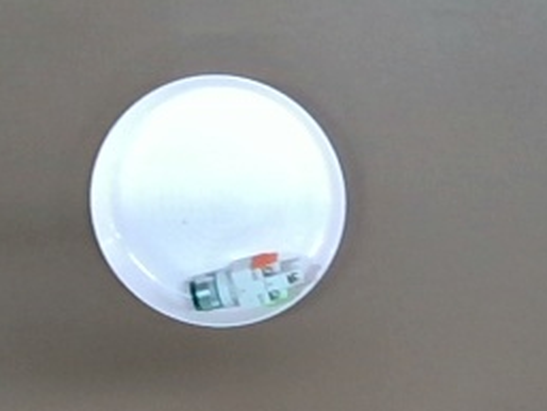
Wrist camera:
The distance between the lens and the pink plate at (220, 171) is 0.610 m.
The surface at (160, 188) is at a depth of 0.614 m.
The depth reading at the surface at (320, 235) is 0.614 m.
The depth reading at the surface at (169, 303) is 0.619 m.
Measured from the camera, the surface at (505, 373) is 0.633 m away.
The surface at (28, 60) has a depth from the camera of 0.608 m.
